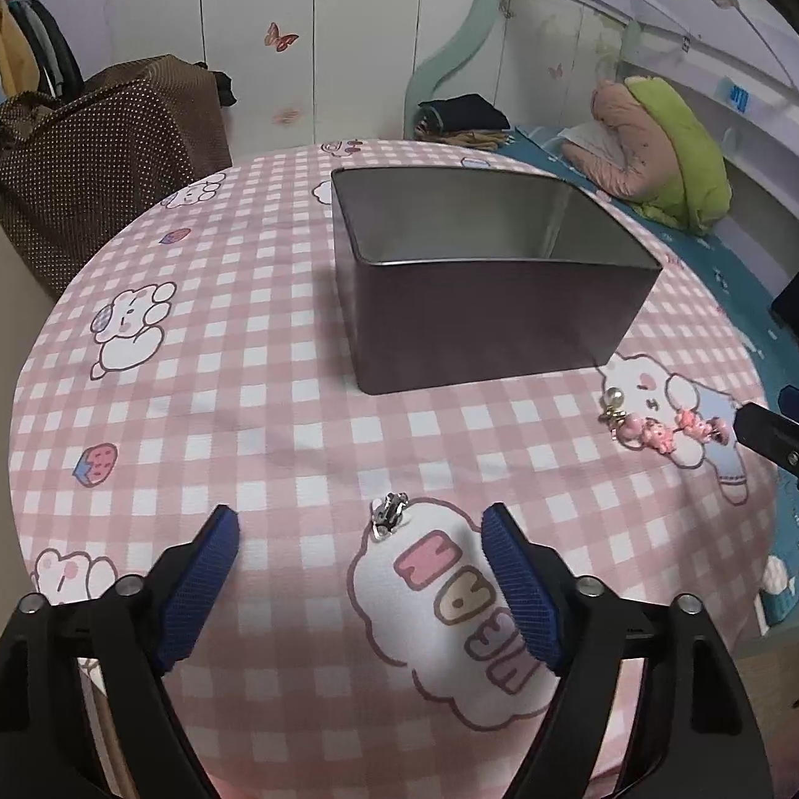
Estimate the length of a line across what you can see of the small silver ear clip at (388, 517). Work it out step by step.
Physical span ≈ 1.7 cm
Edge pixels: (388, 536), (390, 492)
Apparent span = √((390 - 388)² + (536 - 492)²) = 44 px
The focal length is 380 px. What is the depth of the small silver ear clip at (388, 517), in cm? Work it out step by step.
Distance from the camera = focal length × physical span / apparent span = 380 × 1.7 / 44 = 14.7 cm
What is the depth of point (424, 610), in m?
0.119
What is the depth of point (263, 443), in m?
0.156
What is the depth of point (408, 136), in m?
1.304
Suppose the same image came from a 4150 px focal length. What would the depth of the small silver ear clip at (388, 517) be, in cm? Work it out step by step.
Distance from the camera = focal length × physical span / apparent span = 4150 × 1.7 / 44 = 160.3 cm
